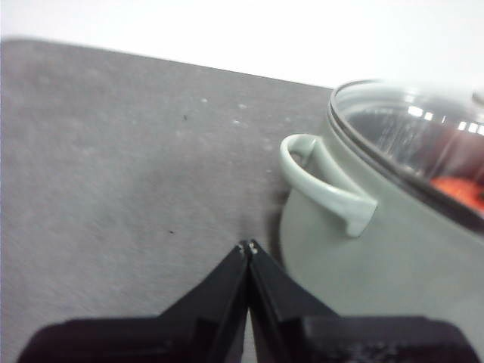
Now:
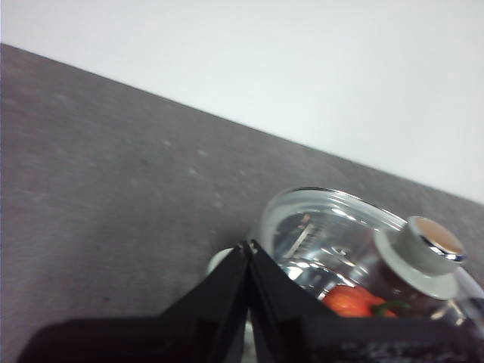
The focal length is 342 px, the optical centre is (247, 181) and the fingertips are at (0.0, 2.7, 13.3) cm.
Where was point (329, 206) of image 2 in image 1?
[401, 106]
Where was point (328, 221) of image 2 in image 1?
[402, 124]
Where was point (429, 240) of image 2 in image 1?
out of view
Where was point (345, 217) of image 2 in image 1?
[420, 118]
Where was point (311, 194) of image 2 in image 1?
[373, 92]
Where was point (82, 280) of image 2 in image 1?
[138, 222]
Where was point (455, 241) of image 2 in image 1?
out of view
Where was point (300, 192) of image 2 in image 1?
[357, 88]
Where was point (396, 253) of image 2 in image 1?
out of view
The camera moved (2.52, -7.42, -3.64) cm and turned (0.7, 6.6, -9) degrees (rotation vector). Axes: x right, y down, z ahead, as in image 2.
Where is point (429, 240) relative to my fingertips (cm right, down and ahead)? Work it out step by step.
Match in image 1: out of view, so can't triangulate
Estimated depth ≈ 24.3 cm
Right of the camera ≈ 12.8 cm
Down from the camera ≈ 4.1 cm
From the fingertips = (right, down, depth) − fingertips = (12.8, 4.1, 24.3) − (0.0, 2.7, 13.3) = (12.8, 1.4, 11.0) cm
Between the fingers? no
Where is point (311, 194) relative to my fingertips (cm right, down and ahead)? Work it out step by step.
Match in image 1: (373, 92)
Lens distortion: small
Corrected for the turn = (373, 92) rotated by (-0.7, -6.6, 9) degrees = (341, 117)
Shift in y = 117 − 194 = -77 px
Pixels from centre = 117 − 181 = -64 px
Depth = (focal length × move down − pixels from centre × move ahead) / shift = (342 × (-7.42) − (-64) × (-3.64)) / (-77) = (-2537.64 − 232.96) / (-77) = -2770.6 / (-77) = 36.0 cm
Right of the camera = (x − centre x) × depth / focal length = (311 − 247) × 36.0 / 342 = 6.7 cm
Down from the camera = (y − centre y) × depth / focal length = (194 − 181) × 36.0 / 342 = 1.4 cm
From the fingertips = (right, down, depth) − fingertips = (6.7, 1.4, 36.0) − (0.0, 2.7, 13.3) = (6.7, -1.3, 22.7) cm
Between the fingers? no
